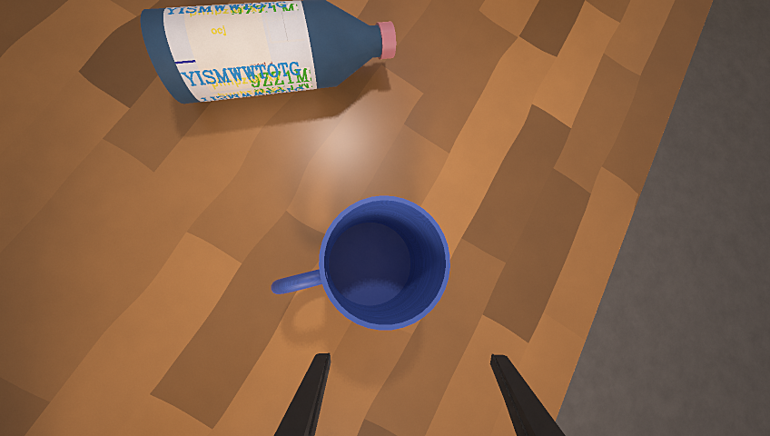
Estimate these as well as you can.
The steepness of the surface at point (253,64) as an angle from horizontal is 53°.
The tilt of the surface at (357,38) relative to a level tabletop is 41°.
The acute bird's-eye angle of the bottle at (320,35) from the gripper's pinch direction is 13°.
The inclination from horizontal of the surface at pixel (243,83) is 78°.
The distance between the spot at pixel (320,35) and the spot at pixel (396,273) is 0.21m.
